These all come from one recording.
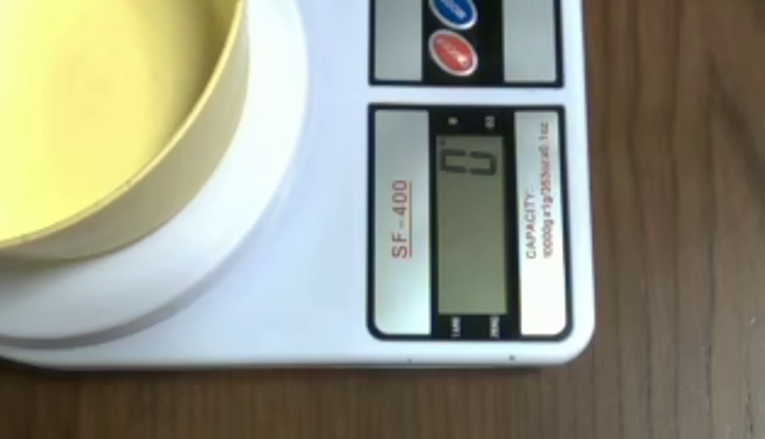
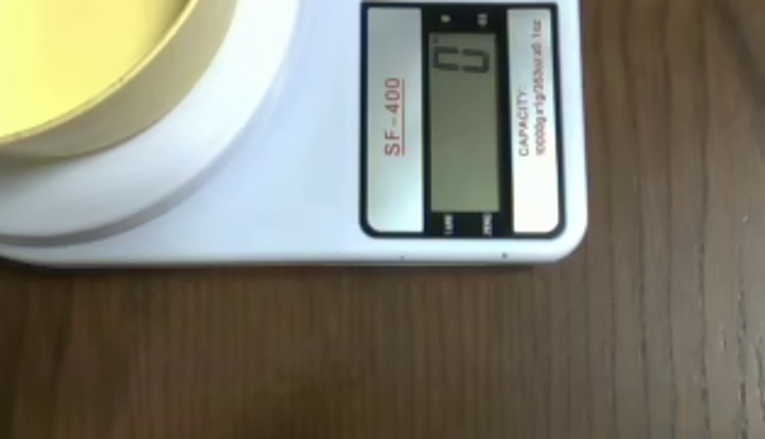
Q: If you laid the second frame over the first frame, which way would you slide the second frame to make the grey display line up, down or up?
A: Down.
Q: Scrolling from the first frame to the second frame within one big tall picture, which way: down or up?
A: Down.
